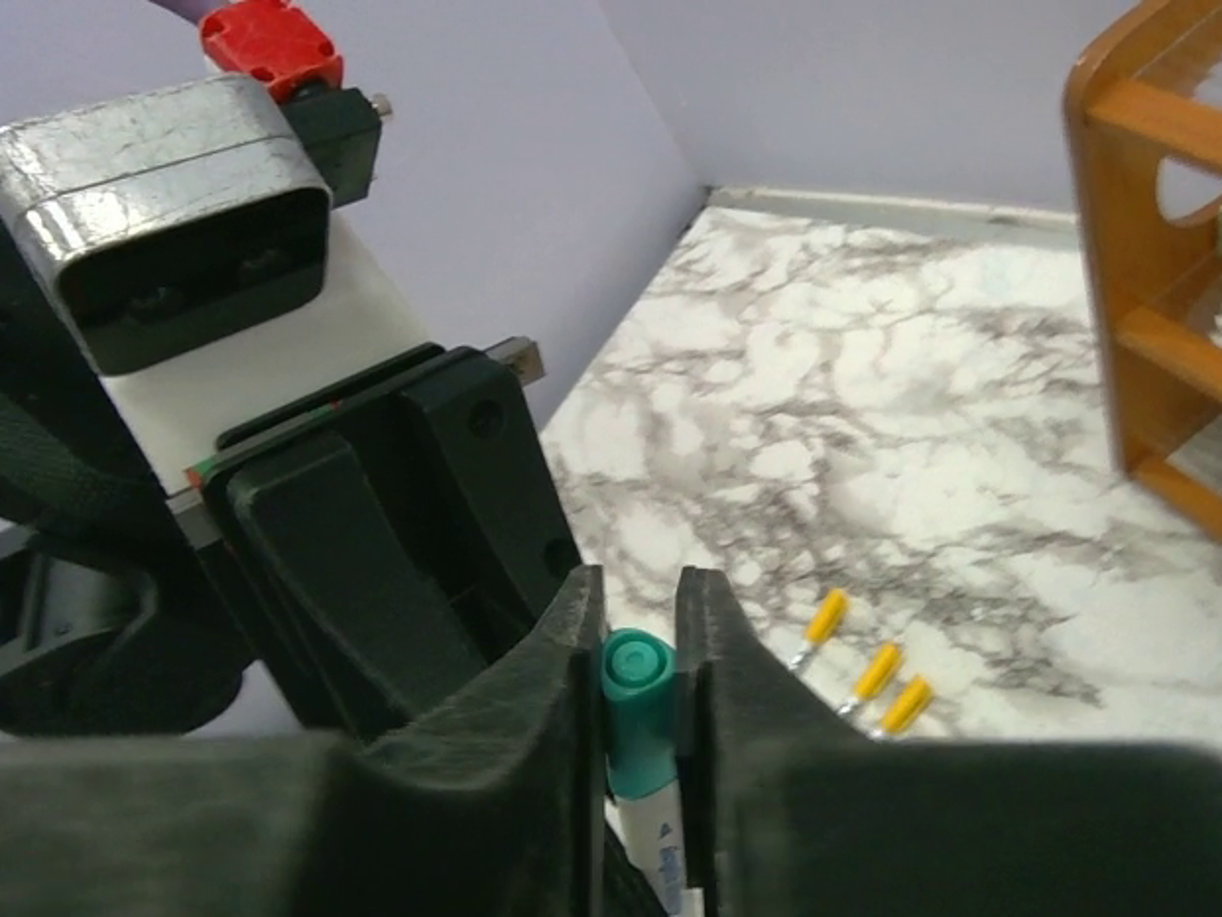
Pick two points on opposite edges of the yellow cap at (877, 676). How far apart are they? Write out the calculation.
True size ≈ 4.3 cm
Endpoints: (860, 700), (899, 646)
Size in the image = √((899 − 860)² + (700 − 646)²) = 67 px
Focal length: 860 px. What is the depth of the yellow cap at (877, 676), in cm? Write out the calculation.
Depth = focal length × true size / size in the image = 860 × 4.3 / 67 = 55.2 cm
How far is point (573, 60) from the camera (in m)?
0.80
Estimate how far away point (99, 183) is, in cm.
12.0
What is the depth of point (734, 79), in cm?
78.8
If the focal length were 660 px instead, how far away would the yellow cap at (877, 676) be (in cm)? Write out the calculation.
Depth = focal length × true size / size in the image = 660 × 4.3 / 67 = 42.4 cm
